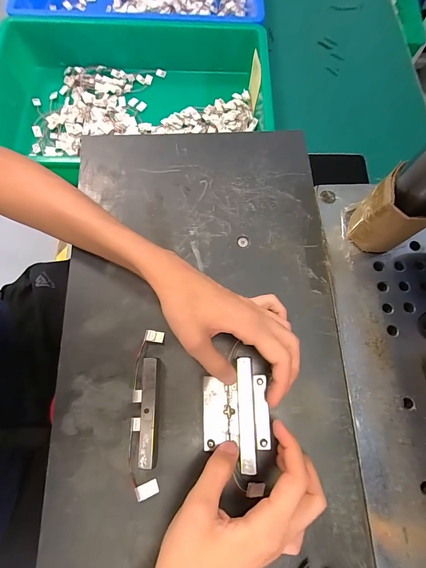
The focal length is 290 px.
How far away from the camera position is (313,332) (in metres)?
0.314

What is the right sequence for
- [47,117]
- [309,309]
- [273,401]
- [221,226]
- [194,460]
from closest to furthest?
[273,401], [194,460], [309,309], [221,226], [47,117]

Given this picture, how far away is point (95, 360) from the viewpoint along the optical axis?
0.309m

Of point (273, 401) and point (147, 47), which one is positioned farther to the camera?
point (147, 47)

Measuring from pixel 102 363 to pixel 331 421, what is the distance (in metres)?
0.241

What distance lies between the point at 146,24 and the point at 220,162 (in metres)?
0.300

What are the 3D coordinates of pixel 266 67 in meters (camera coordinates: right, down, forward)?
(0.099, -0.404, 0.545)

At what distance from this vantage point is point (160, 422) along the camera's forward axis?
29.0 centimetres

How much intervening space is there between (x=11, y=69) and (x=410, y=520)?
82.6 centimetres

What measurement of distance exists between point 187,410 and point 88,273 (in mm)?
187

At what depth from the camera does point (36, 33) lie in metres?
0.507

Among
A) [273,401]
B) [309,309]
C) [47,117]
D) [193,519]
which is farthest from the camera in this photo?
[47,117]

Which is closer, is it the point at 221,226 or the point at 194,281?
the point at 194,281

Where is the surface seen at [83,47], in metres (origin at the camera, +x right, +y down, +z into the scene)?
(-0.234, -0.426, 0.526)

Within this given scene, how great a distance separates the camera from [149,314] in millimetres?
322

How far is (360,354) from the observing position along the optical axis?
1.015ft

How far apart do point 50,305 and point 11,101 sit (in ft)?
1.227

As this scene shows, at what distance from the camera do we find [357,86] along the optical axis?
32.50 inches

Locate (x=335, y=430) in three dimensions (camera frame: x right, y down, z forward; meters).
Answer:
(0.121, 0.144, 0.288)

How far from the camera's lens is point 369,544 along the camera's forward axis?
0.855 ft

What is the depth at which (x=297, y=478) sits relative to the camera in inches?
8.69

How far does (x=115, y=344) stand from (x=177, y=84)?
49.9 cm

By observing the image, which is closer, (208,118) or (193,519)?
(193,519)
